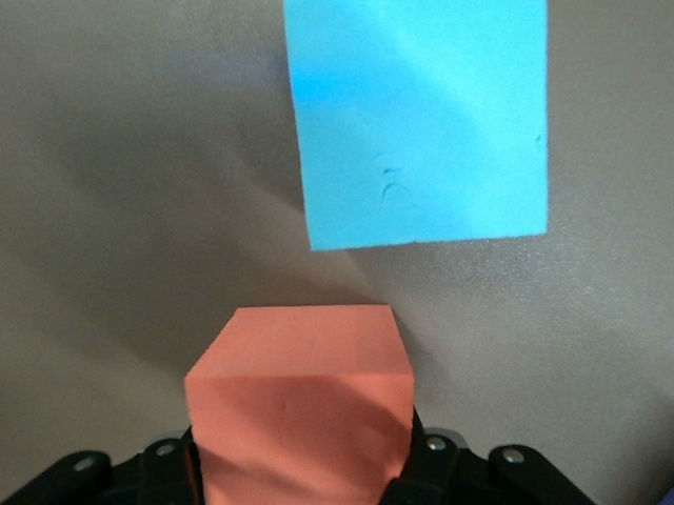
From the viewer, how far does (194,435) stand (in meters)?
0.113

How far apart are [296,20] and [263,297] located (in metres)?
0.105

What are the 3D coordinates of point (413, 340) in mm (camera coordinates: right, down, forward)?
(30, 35, 167)

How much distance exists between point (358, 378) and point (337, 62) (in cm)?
7.9

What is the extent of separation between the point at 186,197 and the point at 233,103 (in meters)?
0.041

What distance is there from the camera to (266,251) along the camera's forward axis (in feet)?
0.535

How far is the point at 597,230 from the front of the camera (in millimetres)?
155

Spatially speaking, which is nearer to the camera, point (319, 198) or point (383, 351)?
point (319, 198)

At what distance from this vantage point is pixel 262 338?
5.42 inches

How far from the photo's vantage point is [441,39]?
0.092 meters

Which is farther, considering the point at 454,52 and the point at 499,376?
the point at 499,376

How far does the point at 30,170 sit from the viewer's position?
0.530ft

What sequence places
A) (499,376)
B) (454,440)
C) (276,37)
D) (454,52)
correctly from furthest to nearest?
(499,376)
(276,37)
(454,440)
(454,52)

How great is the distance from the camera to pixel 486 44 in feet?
0.301

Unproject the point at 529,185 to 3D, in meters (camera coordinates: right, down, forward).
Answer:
(0.045, -0.016, 0.097)

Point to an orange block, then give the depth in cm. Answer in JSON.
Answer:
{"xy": [300, 405], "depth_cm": 11.0}

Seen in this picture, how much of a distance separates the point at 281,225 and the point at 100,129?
0.080m

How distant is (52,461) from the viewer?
18.7cm
